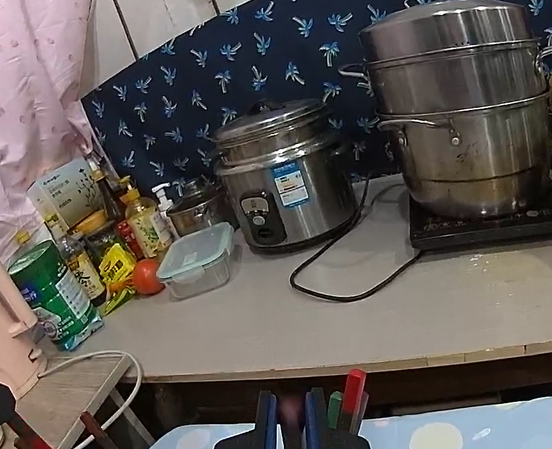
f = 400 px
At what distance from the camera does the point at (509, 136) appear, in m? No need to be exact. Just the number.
0.49
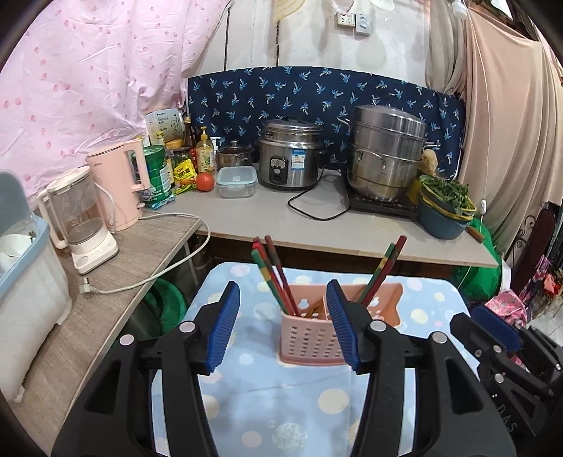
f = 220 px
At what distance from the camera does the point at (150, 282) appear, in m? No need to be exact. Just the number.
0.38
